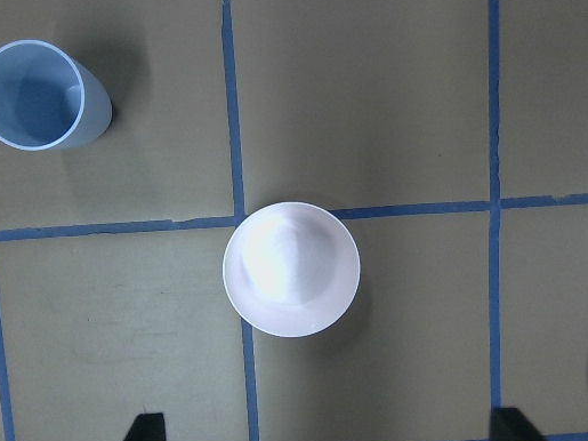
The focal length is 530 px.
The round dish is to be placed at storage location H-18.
Estimate depth: the pale pink bowl at (291, 269).
=> approx. 497 mm
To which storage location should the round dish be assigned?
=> The round dish should be assigned to storage location H-18.
how far away is the spot at pixel (119, 385) from the camera in this shot
=> approx. 506 mm
Camera-to-spot at pixel (206, 89) range?
=> approx. 482 mm
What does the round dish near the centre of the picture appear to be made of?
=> Apparently smooth plastic
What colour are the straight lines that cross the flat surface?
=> The lines are blue.
What's the distance from my viewpoint to the spot at pixel (518, 130)?
=> approx. 494 mm
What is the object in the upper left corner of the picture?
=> A cup
